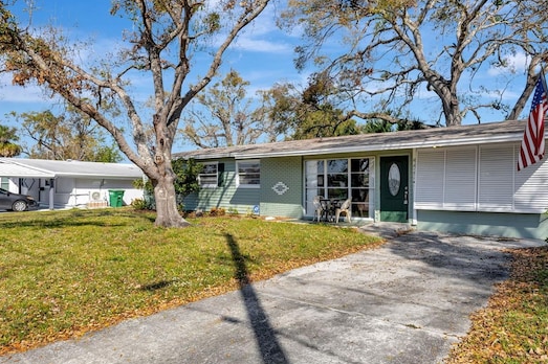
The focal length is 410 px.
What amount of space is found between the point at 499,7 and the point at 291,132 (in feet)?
52.5

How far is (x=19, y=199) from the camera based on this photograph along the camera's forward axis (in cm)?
2162

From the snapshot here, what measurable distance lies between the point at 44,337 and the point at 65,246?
182 inches

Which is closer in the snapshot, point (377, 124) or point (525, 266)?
point (525, 266)

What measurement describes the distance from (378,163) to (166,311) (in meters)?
8.71

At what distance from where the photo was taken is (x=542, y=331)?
12.4 ft

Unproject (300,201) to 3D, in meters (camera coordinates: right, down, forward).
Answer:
(0.93, 0.68, 14.11)

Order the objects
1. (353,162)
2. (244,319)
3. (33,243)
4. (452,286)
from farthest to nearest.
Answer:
(353,162) → (33,243) → (452,286) → (244,319)

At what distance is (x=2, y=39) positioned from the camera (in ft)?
31.1

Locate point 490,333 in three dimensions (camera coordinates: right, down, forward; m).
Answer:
(2.10, 1.47, 3.82)

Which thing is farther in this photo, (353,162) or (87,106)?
(353,162)

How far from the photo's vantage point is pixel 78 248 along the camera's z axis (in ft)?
26.7

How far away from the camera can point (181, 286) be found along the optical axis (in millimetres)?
5829

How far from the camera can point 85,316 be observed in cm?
474

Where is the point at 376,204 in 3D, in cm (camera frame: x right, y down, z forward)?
(315, 69, 1223)

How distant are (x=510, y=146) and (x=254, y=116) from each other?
90.6 ft

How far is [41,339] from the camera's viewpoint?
415cm

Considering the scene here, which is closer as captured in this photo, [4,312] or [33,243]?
[4,312]

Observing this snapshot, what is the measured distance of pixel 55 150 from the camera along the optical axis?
135 ft

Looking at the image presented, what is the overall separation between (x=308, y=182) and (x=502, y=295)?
9.20 meters

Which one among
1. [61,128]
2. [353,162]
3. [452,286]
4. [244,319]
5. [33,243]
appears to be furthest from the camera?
[61,128]

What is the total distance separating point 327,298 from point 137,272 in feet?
9.88

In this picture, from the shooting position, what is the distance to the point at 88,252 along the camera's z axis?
7740mm
